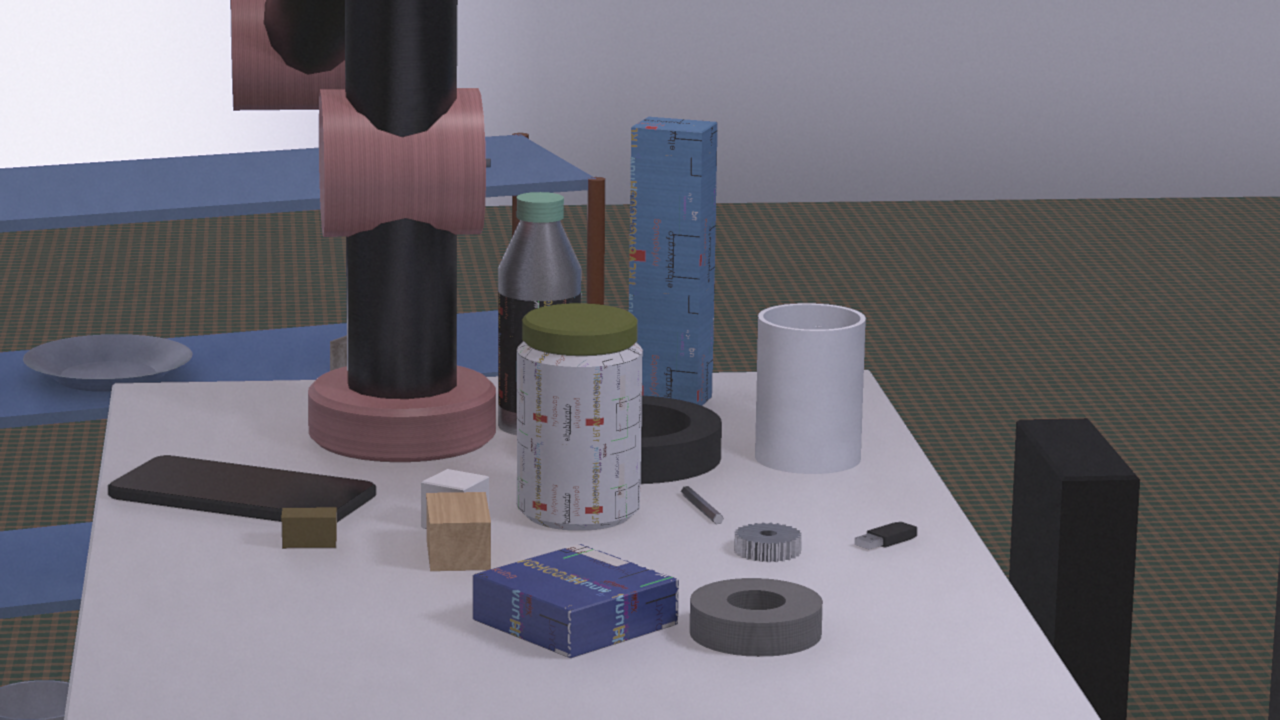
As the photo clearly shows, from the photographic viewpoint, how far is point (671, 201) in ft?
7.050

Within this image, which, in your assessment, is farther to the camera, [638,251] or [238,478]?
[638,251]

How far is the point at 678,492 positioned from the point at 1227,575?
8.434 ft

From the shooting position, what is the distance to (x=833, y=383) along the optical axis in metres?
2.040

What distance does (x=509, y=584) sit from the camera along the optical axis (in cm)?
176.7

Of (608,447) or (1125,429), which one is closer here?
(608,447)

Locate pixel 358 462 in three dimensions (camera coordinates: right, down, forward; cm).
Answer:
(-17.6, 6.4, 206.4)

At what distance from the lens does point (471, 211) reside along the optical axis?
204.5 cm

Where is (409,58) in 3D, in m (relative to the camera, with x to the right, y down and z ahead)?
(-0.141, -0.184, 2.010)

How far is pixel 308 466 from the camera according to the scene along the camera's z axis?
2054mm

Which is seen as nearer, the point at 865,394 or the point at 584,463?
the point at 584,463

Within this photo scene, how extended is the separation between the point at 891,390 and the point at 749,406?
3.129 metres

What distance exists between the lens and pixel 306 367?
3.270 m

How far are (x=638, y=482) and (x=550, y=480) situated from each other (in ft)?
0.188

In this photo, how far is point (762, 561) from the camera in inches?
74.43

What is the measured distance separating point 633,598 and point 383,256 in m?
0.383

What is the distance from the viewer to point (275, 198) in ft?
10.324

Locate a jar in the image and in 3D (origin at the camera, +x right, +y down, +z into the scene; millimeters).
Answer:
[579, 417], at (-35, 33, 1915)
